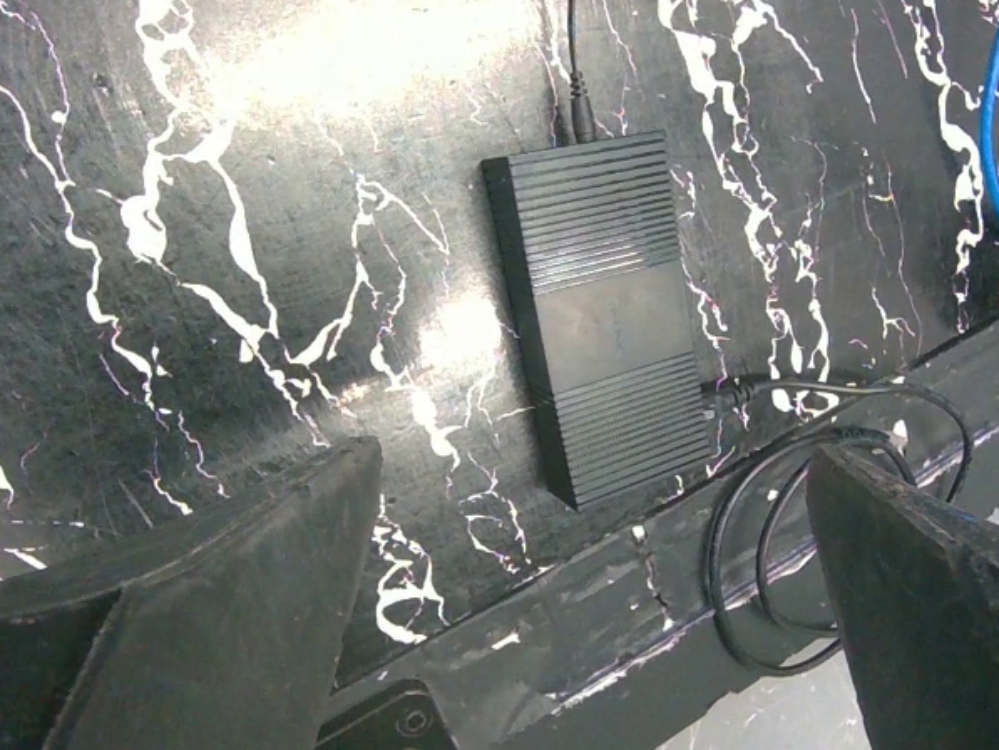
Please estimate the fingertips' distance from the ribbed black box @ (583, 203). [cm] 14.3
